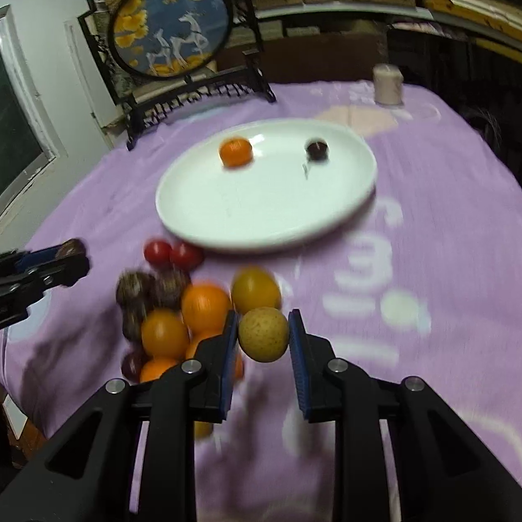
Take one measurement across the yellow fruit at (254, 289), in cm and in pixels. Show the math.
Real span ≈ 3.4 cm
Endpoints: (231, 293), (278, 285)
Apparent span = √((278 − 231)² + (293 − 285)²) = 48 px
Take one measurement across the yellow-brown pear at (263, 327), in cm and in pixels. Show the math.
Real span ≈ 2.5 cm
Endpoints: (263, 307), (263, 363)
Apparent span = 363 − 307 = 56 px
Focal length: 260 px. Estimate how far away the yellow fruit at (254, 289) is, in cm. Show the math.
Depth = focal length × real span / apparent span = 260 × 3.4 / 48 = 18.4 cm
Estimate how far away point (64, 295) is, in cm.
24.6
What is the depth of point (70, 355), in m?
0.188
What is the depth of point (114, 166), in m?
0.490
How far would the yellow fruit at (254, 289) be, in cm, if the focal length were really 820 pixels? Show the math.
Depth = focal length × real span / apparent span = 820 × 3.4 / 48 = 58.1 cm
